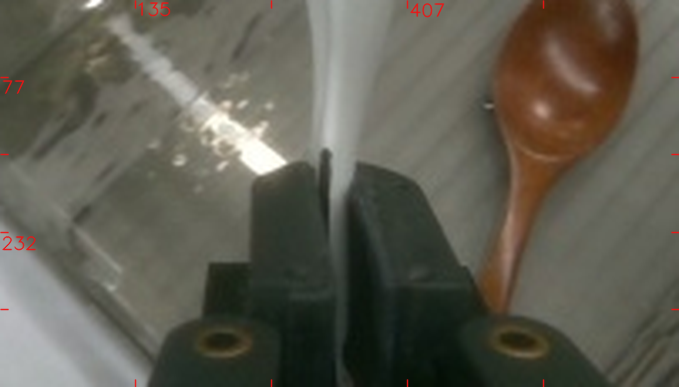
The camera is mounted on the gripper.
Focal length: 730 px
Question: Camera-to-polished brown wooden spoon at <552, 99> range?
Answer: 0.228 meters.

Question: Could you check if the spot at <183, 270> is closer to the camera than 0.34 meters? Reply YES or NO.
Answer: YES.

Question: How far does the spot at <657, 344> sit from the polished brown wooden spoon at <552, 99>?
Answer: 0.078 meters.

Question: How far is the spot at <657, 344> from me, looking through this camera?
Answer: 0.223 meters.

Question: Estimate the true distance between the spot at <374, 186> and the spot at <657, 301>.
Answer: 0.167 meters.

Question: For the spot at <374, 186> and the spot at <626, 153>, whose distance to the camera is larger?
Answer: The spot at <626, 153>.

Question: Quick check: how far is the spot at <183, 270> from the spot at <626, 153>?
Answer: 0.145 meters.

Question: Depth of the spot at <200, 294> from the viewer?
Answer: 0.221 meters.

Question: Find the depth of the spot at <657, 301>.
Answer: 0.228 meters.

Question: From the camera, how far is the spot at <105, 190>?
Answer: 0.232 meters.

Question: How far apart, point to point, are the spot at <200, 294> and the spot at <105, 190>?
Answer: 0.047 meters.

